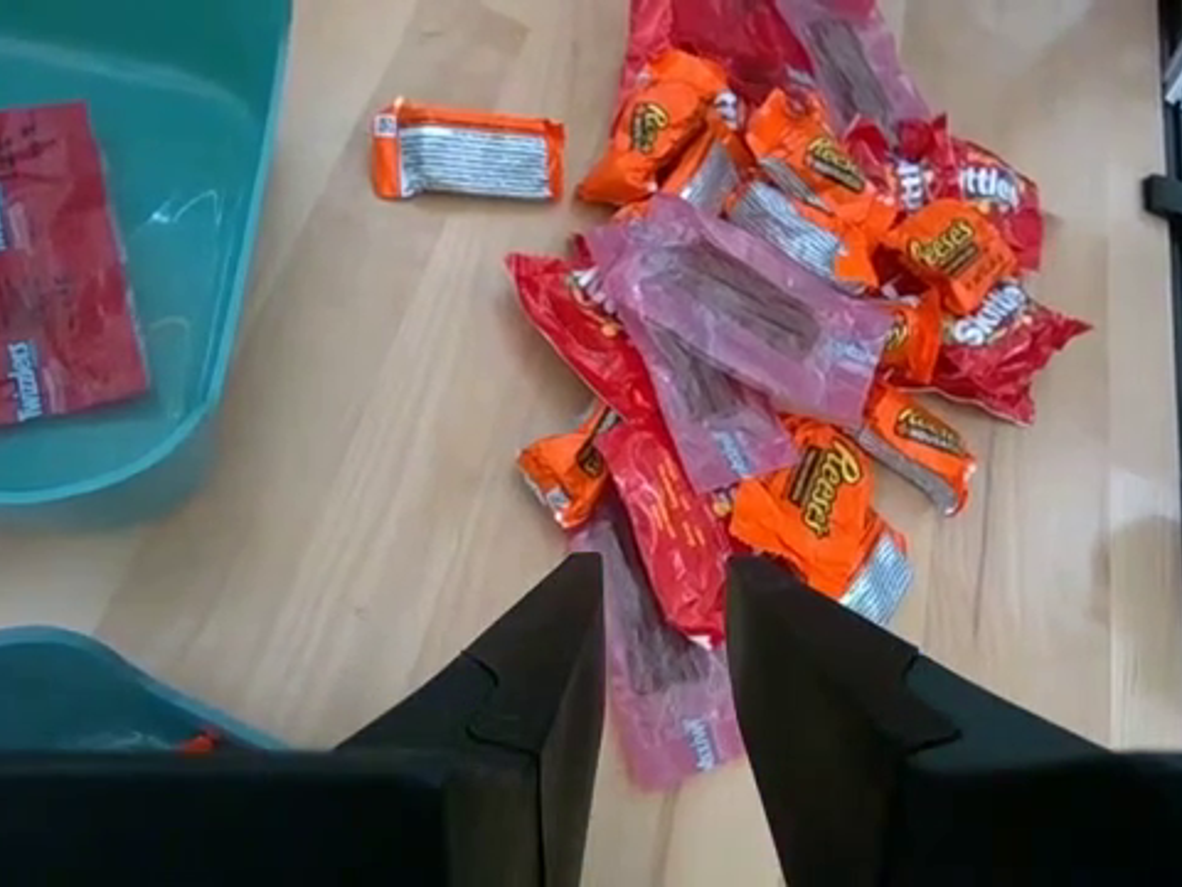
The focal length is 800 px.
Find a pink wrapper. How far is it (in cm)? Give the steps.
Location: (710, 284)
Opposite edges: (598, 231), (870, 376)
Span in the image = sqrt((870 - 598)^2 + (376 - 231)^2) = 308 px
Physical span: about 12.1 cm
Distance from the camera = focal length * physical span / span in the image = 800 * 12.1 / 308 = 31.4 cm
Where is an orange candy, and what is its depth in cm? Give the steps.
Location: (951, 247)
Opposite edges: (917, 213), (989, 287)
Span in the image = sqrt((989 - 917)^2 + (287 - 213)^2) = 103 px
Physical span: about 4.7 cm
Distance from the camera = focal length * physical span / span in the image = 800 * 4.7 / 103 = 36.5 cm
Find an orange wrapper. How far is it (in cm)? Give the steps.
Location: (459, 151)
Opposite edges: (373, 149), (562, 149)
Span in the image = 562 - 373 = 189 px
Physical span: about 7.6 cm
Distance from the camera = focal length * physical span / span in the image = 800 * 7.6 / 189 = 32.2 cm
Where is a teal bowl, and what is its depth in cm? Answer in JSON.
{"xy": [173, 62], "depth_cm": 29.6}
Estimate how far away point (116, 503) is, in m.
0.21
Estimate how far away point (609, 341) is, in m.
0.30
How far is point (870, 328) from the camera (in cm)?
32.3
